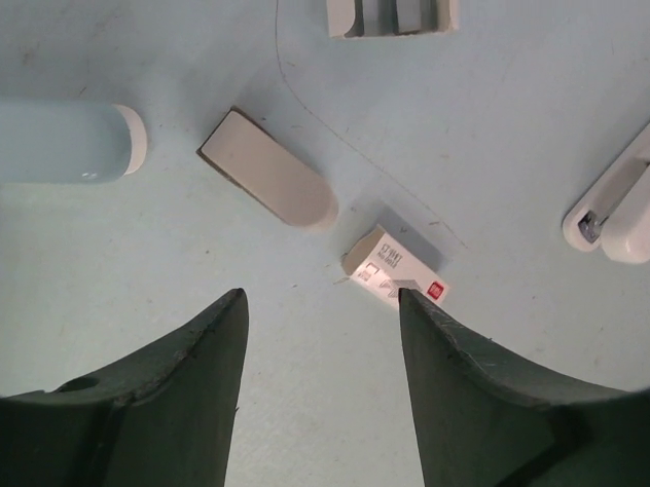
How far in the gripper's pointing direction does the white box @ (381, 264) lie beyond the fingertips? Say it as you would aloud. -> two inches
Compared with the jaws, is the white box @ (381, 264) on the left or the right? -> right
